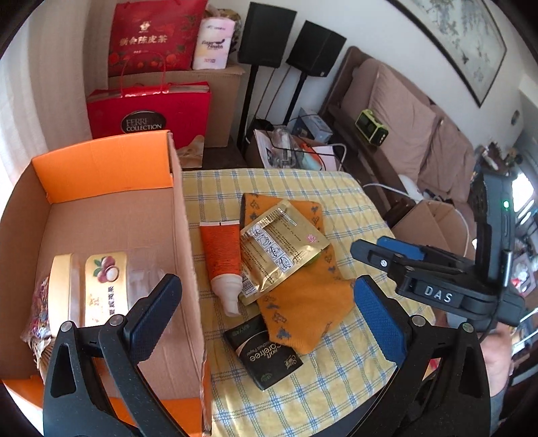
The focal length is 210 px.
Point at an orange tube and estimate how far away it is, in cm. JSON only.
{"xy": [221, 259], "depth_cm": 21.9}
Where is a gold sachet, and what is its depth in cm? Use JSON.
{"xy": [278, 245], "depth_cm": 24.6}
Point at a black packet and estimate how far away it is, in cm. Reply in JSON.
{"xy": [265, 352], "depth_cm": 17.0}
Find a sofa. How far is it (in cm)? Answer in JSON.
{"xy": [403, 127], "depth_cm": 77.7}
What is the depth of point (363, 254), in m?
0.164
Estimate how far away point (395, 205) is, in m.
0.524
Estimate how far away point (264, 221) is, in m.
0.270
